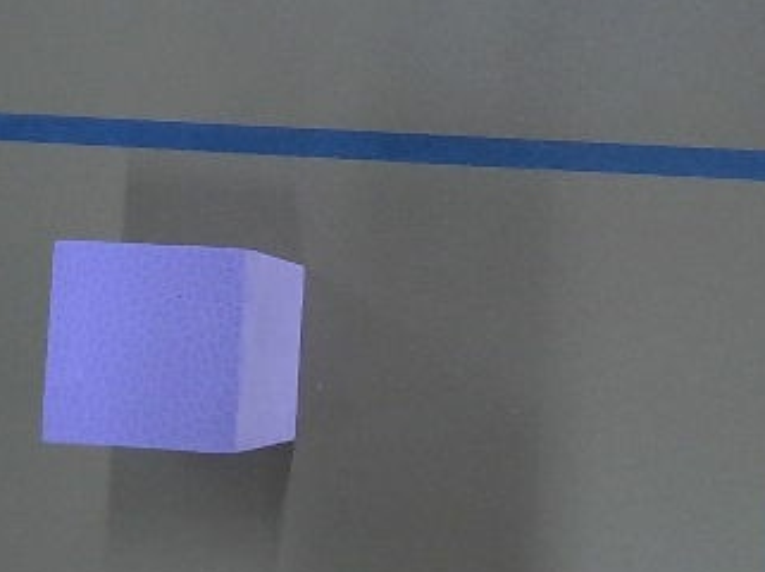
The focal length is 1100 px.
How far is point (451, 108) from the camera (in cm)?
37.9
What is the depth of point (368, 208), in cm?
38.1
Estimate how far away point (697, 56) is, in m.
0.37
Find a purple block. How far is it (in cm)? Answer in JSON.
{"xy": [170, 342], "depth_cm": 32.4}
